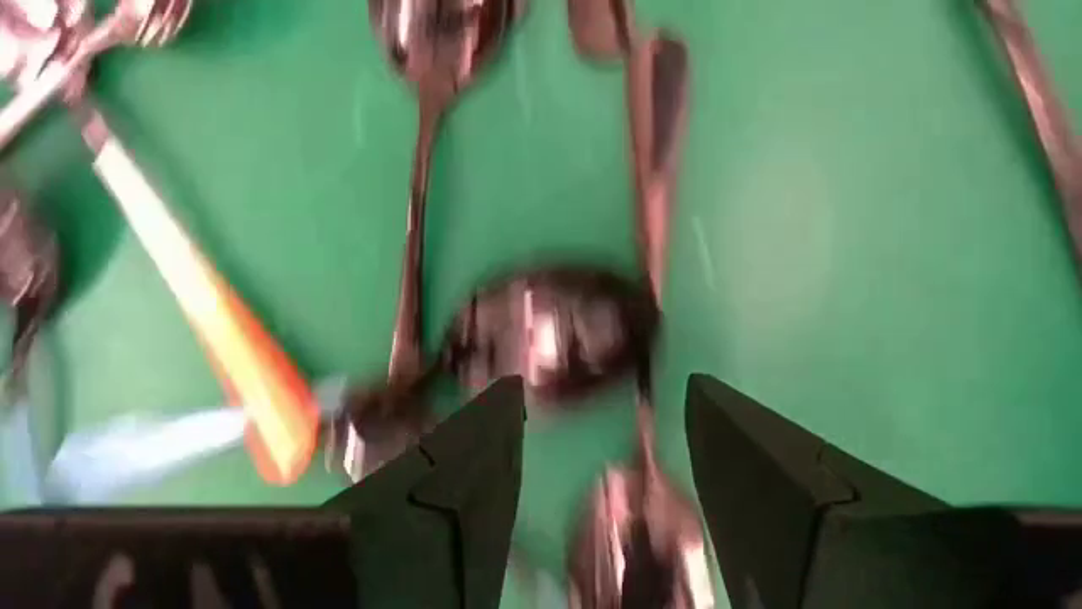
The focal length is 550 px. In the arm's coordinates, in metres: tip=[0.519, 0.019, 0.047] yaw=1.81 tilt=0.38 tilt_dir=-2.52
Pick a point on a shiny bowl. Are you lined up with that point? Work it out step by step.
Shiny bowl: at (550, 330)
Spot straight below the gripper: (607, 376)
Error right in the picture ≈ -0.016 m
Error up in the picture ≈ 0.012 m
Picture right, in the arm's axes = (cos(yaw), sin(yaw)) = (cos(1.81), sin(1.81)) = (-0.237, 0.972)
Picture up, in the arm's axes = (-sin(yaw), cos(yaw)) = (-0.972, -0.237)
Move = error right * picture right + error up * picture up = -0.016 * (-0.237, 0.972) + 0.012 * (-0.972, -0.237) = (-0.008, -0.018) m
New position = tip + move = (0.519, 0.019) + (-0.008, -0.018) = (0.511, 0.001) m
Length of the move = sqrt((-0.008)^2 + (-0.018)^2) = 0.01970 m
Lined up (within 0.02 m)? 0.01970 < 0.02, so yes
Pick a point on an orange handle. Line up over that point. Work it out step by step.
Orange handle: at (212, 322)
Spot straight below the gripper: (607, 376)
Error right in the picture ≈ -0.118 m
Error up in the picture ≈ 0.013 m
Picture right, in the arm's axes = (cos(yaw), sin(yaw)) = (cos(1.81), sin(1.81)) = (-0.237, 0.972)
Picture up, in the arm's axes = (-sin(yaw), cos(yaw)) = (-0.972, -0.237)
Move = error right * picture right + error up * picture up = -0.118 * (-0.237, 0.972) + 0.013 * (-0.972, -0.237) = (0.015, -0.118) m
New position = tip + move = (0.519, 0.019) + (0.015, -0.118) = (0.534, -0.099) m
Length of the move = sqrt(0.015^2 + (-0.118)^2) = 0.119 m
Lined up before the move (within 0.02 m)? 0.119 >= 0.02, so no
